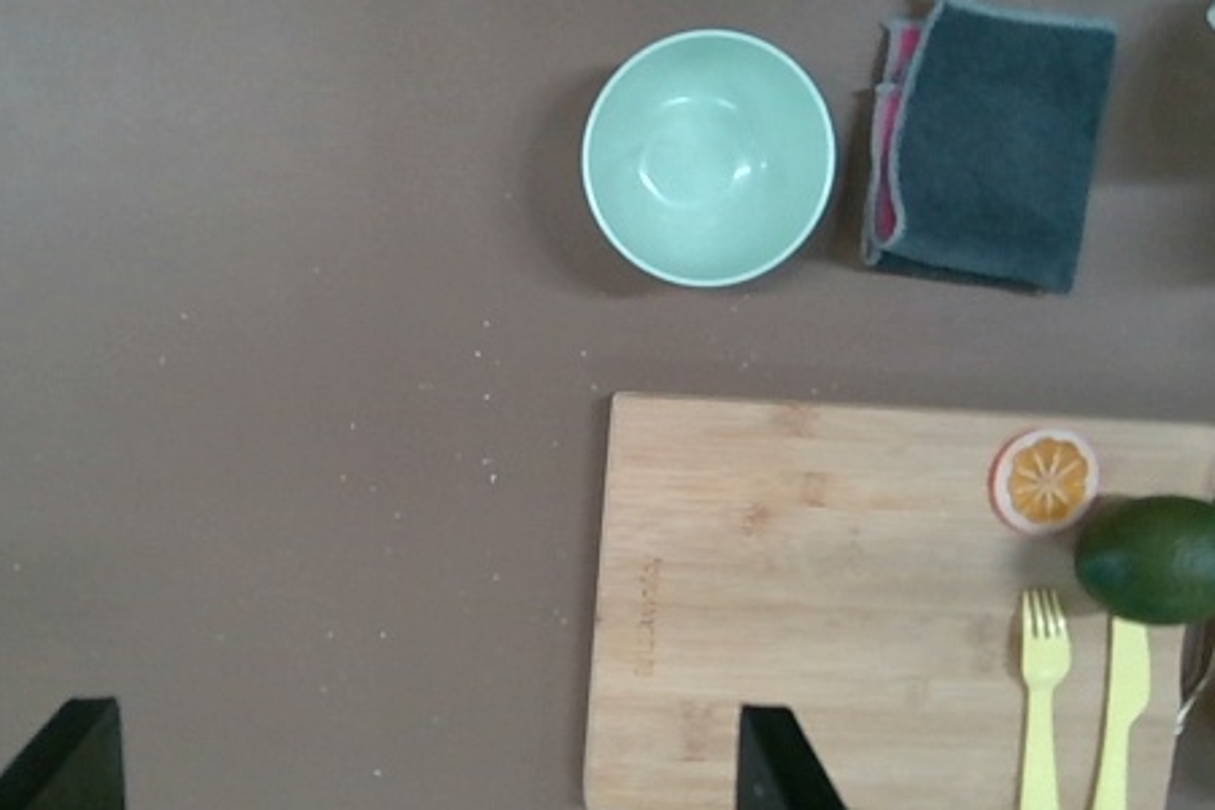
Query: What's the depth of the wooden cutting board in this frame? Reply in plain English.
Result: The wooden cutting board lies at roughly 56.1 cm from the camera.
Query: Estimate the camera's range to the blue bowl. Reply in plain English.
Result: The camera is separated from the blue bowl by 53.2 cm.
Query: How much is the width of the blue bowl? Reply in plain English.
Result: The span of the blue bowl from edge to edge is 11.9 cm.
